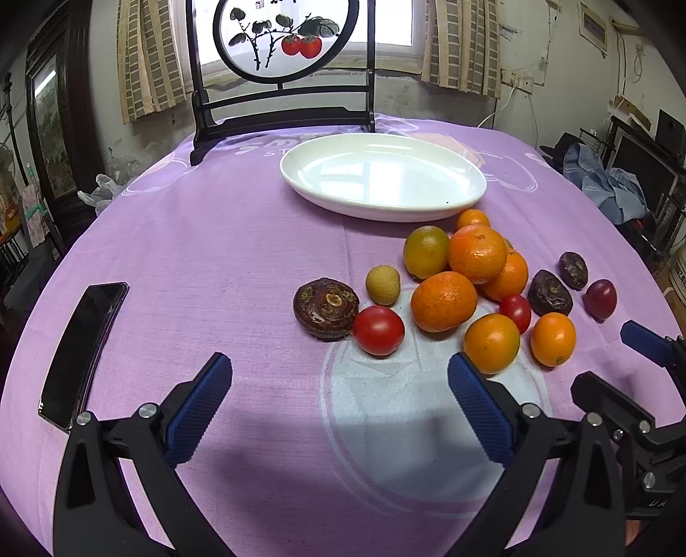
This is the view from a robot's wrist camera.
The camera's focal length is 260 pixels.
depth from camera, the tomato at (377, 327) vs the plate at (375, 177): closer
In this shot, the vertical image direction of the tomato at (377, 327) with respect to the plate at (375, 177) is down.
